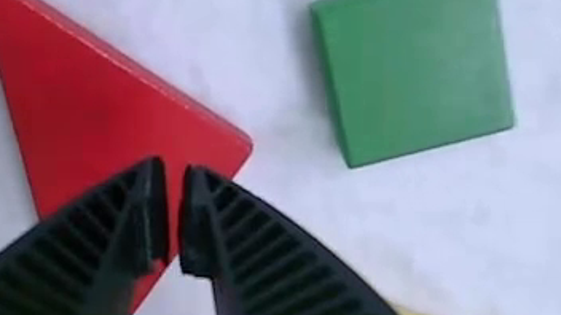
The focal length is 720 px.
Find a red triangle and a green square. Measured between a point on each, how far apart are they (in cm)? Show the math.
Red triangle: at (93, 101), depth ≈ 14.9 cm
Green square: at (415, 61), depth ≈ 14.4 cm
Difference across the image ≈ 6.6 cm
Depth difference = 14.9 - 14.4 = 0.5 cm
Total distance = √(difference across the image² + depth difference²) = √(6.6² + 0.5²) = 6.6 cm
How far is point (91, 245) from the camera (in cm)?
10.7
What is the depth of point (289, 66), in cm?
15.5
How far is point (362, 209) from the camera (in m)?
0.163
